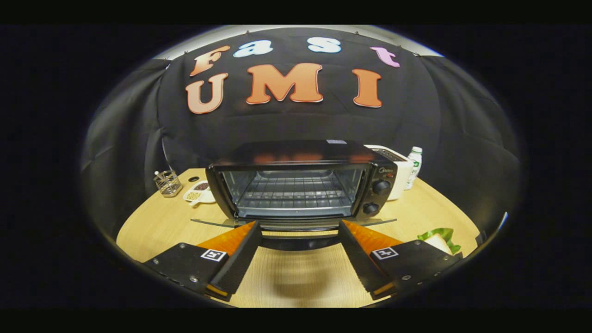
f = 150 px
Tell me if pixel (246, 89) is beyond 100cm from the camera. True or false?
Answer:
False.
